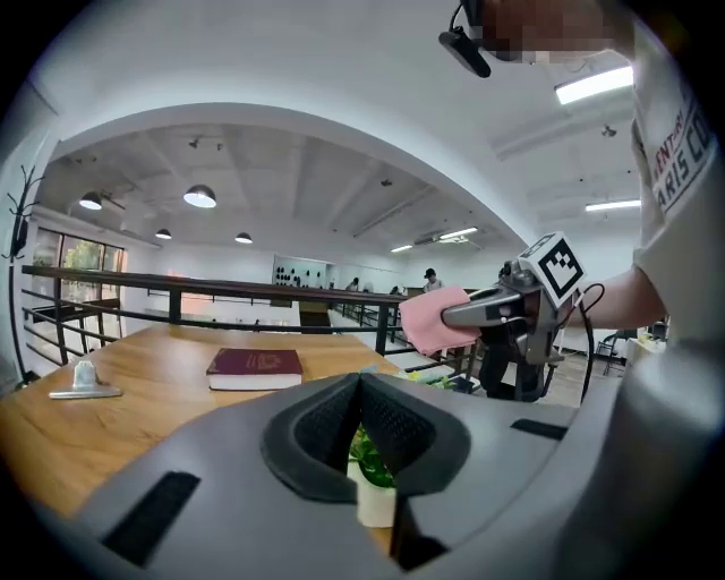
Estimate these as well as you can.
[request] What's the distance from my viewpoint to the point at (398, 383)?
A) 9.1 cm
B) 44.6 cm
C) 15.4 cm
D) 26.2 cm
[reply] A) 9.1 cm
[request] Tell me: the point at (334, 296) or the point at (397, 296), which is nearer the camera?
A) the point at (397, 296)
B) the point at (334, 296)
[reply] B) the point at (334, 296)
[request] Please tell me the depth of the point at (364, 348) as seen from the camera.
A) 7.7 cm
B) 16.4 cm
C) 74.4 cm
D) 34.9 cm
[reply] C) 74.4 cm
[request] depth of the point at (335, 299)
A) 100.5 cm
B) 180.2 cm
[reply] A) 100.5 cm
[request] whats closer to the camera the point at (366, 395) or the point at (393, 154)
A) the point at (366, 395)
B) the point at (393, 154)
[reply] A) the point at (366, 395)
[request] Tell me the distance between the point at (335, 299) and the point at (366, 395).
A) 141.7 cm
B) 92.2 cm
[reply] B) 92.2 cm
